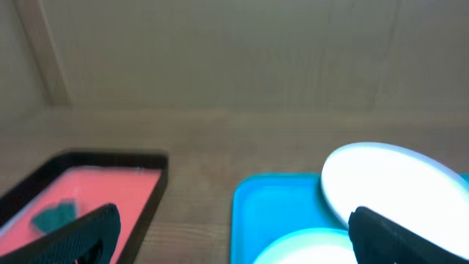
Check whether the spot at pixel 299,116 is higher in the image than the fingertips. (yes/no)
yes

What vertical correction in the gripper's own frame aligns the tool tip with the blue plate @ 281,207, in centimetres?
down: 16.0cm

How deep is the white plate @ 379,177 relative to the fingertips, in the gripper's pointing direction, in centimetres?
approximately 21.9cm

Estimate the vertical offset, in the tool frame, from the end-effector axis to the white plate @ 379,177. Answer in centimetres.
down: 14.3cm

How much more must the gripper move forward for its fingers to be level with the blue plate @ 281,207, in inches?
approximately 6.8in

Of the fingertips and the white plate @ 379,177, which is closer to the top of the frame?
the white plate @ 379,177

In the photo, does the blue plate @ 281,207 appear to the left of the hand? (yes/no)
no

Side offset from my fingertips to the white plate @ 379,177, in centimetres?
right: 21.7cm

